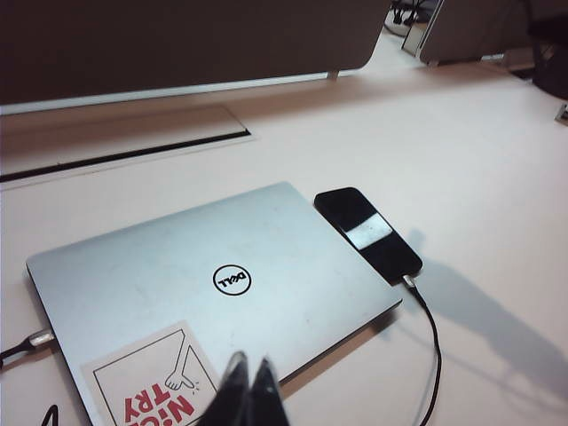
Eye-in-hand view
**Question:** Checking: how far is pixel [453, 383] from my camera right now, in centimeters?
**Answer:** Roughly 41.5 cm

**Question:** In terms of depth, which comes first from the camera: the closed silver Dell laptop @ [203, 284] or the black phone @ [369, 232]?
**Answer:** The closed silver Dell laptop

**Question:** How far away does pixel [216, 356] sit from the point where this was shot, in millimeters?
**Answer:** Roughly 358 mm

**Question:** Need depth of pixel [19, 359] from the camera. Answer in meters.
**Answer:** Roughly 0.336 m

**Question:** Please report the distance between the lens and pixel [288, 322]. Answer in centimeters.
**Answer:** Roughly 40.1 cm

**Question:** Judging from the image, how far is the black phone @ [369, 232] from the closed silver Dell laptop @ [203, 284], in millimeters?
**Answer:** Roughly 237 mm

